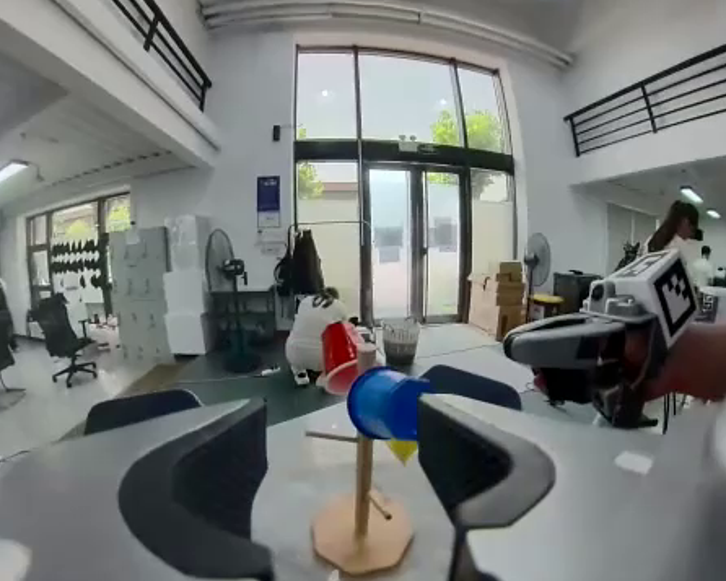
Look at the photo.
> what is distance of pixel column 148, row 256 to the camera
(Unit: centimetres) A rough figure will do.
231
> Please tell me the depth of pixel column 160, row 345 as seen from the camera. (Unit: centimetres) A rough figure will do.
248
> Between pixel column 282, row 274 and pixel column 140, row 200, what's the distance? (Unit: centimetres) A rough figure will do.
237
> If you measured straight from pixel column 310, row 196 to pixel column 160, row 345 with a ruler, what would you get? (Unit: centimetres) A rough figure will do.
281
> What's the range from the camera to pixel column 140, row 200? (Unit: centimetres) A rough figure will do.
252
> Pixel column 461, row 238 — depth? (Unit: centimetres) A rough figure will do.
362
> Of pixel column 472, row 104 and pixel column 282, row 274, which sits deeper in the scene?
pixel column 472, row 104
